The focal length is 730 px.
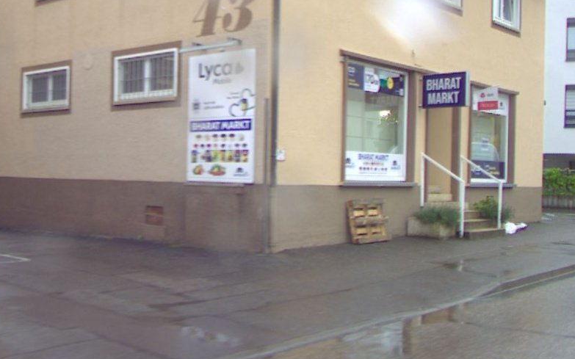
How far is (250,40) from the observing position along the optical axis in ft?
41.2

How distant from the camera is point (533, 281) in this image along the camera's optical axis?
450 inches

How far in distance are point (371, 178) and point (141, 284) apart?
22.7ft

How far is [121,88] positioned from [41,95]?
292cm

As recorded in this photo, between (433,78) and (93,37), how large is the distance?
7236mm

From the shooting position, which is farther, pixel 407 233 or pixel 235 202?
pixel 407 233

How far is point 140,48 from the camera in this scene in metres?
14.1

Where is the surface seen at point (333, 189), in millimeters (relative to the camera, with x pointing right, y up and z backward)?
(782, -162, -13974)

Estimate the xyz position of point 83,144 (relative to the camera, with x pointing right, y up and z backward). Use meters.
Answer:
(-4.31, 0.72, -15.11)

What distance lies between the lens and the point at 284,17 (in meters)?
12.7

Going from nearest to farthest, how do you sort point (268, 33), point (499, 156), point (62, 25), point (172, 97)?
point (268, 33), point (172, 97), point (62, 25), point (499, 156)

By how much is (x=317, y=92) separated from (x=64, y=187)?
5959 mm

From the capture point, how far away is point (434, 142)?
18.5 meters

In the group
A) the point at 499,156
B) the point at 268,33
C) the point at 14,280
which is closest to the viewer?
the point at 14,280

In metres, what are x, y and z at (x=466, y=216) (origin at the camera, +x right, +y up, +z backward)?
(3.75, -0.76, -17.23)

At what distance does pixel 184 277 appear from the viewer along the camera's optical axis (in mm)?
9711

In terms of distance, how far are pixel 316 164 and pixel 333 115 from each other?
3.41 feet

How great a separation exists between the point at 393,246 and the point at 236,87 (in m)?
4.05

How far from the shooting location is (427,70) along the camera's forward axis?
54.9 feet

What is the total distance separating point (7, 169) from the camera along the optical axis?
55.1 ft

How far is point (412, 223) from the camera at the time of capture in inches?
641

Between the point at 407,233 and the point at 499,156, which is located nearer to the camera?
the point at 407,233
